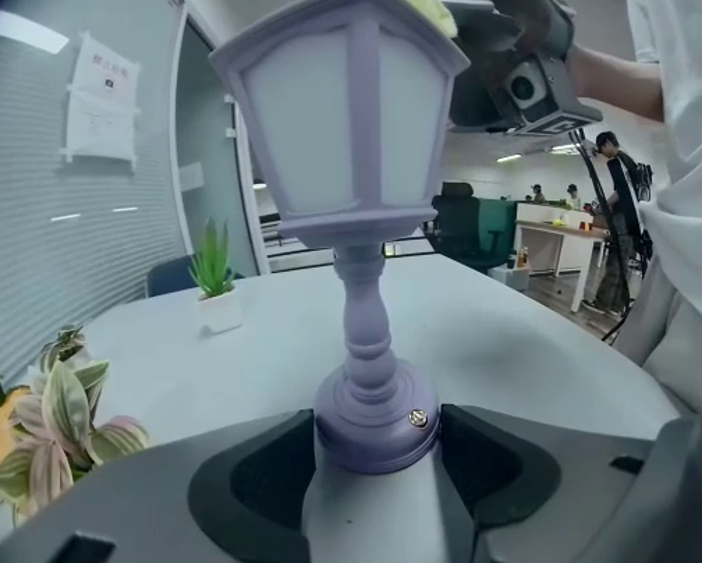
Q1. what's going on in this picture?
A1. a gripper's jaws are around the base of a lilac lantern-style lamp at a white table with potted plants on it, with an office and a few people in the background.

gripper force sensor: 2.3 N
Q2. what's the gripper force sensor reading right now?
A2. the gripper force sensor reads 2.3 N.

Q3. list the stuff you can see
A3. lantern-style lamp, gripper jaws, potted plants, white table, paper sign, office chair, people

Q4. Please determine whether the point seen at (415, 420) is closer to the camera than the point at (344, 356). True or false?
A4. True.

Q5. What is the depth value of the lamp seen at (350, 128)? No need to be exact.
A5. About 4 cm.

